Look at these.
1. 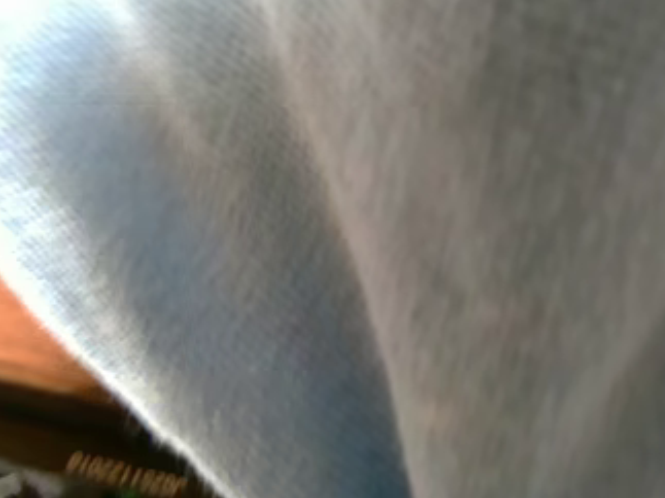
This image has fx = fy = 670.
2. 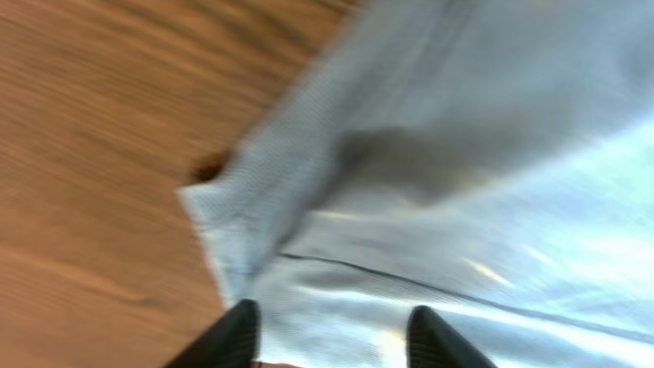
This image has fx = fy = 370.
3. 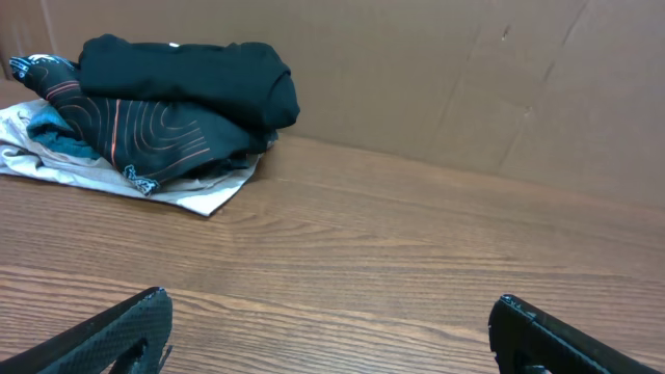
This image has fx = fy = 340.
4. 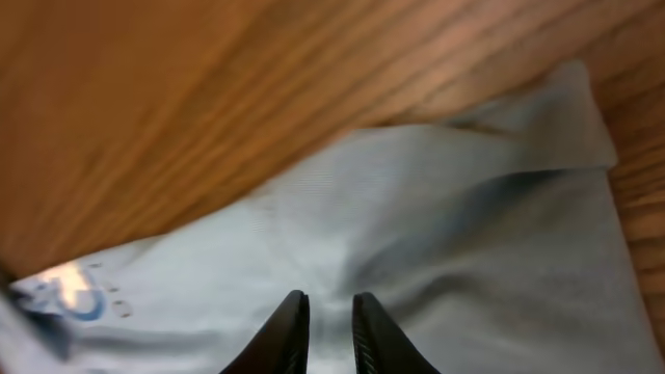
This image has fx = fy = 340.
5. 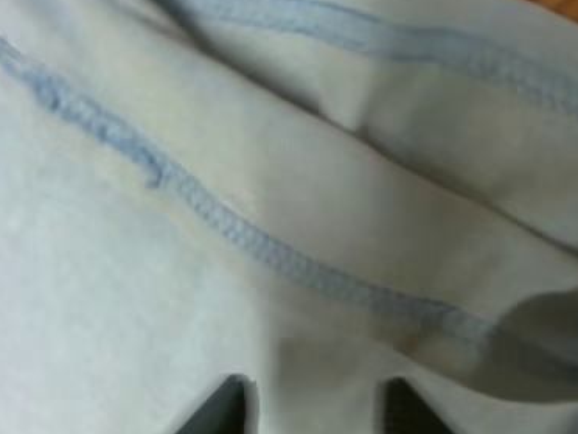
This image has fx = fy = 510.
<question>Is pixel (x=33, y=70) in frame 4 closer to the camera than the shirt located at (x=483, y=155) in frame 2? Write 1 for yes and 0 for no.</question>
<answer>0</answer>
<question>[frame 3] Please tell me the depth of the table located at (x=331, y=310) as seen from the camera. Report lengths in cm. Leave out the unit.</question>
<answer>30.0</answer>
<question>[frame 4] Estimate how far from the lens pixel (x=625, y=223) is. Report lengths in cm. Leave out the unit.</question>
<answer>10.2</answer>
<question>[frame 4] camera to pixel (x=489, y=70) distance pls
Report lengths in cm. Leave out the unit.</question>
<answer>10.9</answer>
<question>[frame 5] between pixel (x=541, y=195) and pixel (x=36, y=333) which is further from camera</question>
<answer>pixel (x=36, y=333)</answer>
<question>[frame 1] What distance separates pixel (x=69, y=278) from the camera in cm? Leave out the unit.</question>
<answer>11.7</answer>
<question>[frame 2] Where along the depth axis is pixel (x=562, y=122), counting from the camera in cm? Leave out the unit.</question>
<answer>9.9</answer>
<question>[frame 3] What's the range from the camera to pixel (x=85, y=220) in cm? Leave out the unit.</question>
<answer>33.0</answer>
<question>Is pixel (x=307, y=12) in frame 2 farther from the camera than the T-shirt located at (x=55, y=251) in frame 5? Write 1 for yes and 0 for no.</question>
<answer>0</answer>
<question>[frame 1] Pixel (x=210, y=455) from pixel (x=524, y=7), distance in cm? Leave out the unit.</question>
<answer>7.9</answer>
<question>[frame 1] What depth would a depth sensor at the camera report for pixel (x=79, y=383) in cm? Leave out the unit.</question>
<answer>26.4</answer>
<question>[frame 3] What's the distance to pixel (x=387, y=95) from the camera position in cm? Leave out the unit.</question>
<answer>58.0</answer>
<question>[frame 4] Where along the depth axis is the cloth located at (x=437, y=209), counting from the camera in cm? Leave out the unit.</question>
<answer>12.5</answer>
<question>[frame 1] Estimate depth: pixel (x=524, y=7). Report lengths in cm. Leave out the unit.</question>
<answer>8.3</answer>
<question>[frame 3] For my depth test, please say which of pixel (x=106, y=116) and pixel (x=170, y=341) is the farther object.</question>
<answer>pixel (x=106, y=116)</answer>
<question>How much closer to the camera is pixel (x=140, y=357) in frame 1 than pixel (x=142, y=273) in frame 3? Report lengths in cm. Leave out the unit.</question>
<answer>18.0</answer>
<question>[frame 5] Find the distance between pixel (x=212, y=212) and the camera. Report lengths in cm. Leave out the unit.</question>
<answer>11.6</answer>
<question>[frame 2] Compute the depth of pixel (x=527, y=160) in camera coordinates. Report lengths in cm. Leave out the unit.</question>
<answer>10.7</answer>
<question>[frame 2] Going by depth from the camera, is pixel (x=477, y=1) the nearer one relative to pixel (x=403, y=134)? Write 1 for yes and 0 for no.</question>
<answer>1</answer>
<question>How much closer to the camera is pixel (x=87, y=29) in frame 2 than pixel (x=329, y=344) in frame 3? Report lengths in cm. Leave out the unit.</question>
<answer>15.7</answer>
